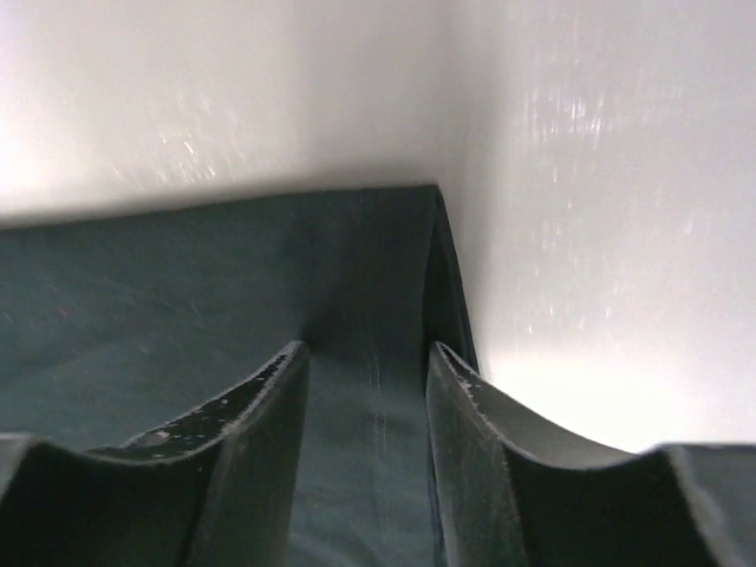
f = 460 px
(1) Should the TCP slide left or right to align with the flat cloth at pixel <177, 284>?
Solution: Confirmed: left.
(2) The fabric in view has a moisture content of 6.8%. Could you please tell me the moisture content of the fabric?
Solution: 6.8%
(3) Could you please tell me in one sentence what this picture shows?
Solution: It shows a close-up of a dark, folded piece of fabric on a pale, shiny surface, with two dark gripper fingers at the bottom edge.
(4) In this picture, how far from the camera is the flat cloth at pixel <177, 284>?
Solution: Roughly 14.8 centimetres from the viewpoint.
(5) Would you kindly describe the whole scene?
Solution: A dark greenish-grey cloth lies folded on a light, glossy surface, with one of its corners near the middle of the view. Two black gripper fingers reach in from the bottom, over the cloth. Soft reflections and shadows show on the pale surface around it.
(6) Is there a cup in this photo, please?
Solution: No, there isn't.
